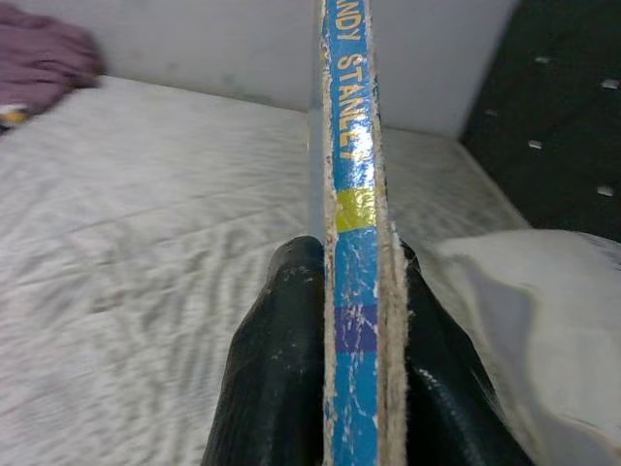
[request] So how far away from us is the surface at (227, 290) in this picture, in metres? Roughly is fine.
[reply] Depth: 0.60 m.
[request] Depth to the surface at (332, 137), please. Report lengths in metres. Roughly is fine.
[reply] Estimated at 0.07 m.
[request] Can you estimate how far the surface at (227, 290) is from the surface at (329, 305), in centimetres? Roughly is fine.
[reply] Straight line: 56 cm.
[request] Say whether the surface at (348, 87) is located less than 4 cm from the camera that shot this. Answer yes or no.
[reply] No.
